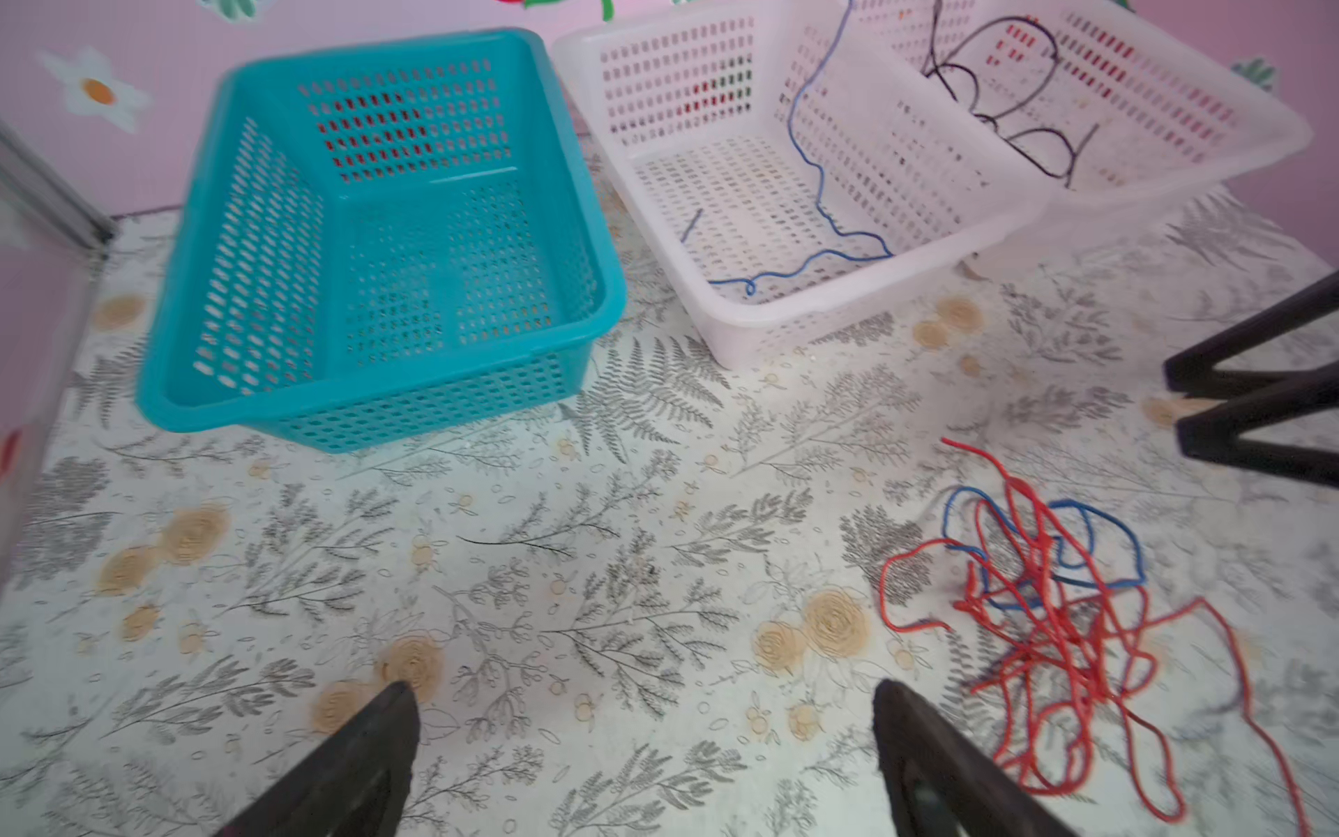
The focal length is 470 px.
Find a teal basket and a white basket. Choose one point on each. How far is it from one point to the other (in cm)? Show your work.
Teal basket: pixel (392, 291), depth ≈ 41.3 cm
White basket: pixel (681, 82), depth ≈ 47.2 cm
Offset in the image plane ≈ 33.6 cm
Depth offset = 47.2 − 41.3 = 5.9 cm
Total distance = √(offset in the image plane² + depth offset²) = √(33.6² + 5.9²) = 34.1 cm
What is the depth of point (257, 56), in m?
0.425
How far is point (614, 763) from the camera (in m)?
0.258
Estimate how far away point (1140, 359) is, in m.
0.388
